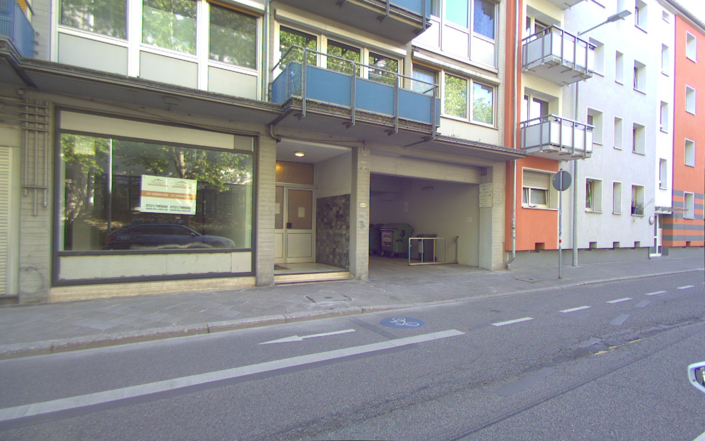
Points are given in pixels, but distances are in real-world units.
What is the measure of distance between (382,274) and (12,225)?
25.4ft

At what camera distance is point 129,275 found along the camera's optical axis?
7013mm

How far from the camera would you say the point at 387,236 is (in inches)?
612

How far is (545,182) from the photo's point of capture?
13843 millimetres

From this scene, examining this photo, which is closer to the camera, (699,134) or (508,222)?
(508,222)

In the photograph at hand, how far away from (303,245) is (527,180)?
8.44 metres

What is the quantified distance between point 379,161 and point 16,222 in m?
7.95

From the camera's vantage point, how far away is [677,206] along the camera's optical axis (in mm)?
18143

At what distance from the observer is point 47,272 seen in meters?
6.40

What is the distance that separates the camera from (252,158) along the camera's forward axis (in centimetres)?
816

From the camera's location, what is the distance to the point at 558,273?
36.2 ft

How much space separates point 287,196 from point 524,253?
8656 millimetres

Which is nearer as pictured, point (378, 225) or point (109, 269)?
point (109, 269)

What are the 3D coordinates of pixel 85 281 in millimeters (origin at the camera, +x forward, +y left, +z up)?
(6662, 4979, -1035)

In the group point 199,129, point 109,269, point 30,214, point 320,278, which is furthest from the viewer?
point 320,278

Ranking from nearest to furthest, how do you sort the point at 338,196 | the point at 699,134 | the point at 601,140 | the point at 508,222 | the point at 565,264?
the point at 338,196
the point at 508,222
the point at 565,264
the point at 601,140
the point at 699,134

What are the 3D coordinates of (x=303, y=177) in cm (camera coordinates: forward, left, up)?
(1158, 166, 141)

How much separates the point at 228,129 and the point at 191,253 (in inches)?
106

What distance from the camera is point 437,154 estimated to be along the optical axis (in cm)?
1086

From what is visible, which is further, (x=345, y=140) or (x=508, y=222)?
(x=508, y=222)

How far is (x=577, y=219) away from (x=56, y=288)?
53.7 feet

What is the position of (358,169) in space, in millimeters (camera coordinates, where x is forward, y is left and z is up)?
(9494, -74, 1342)

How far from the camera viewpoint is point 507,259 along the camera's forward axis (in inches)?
483
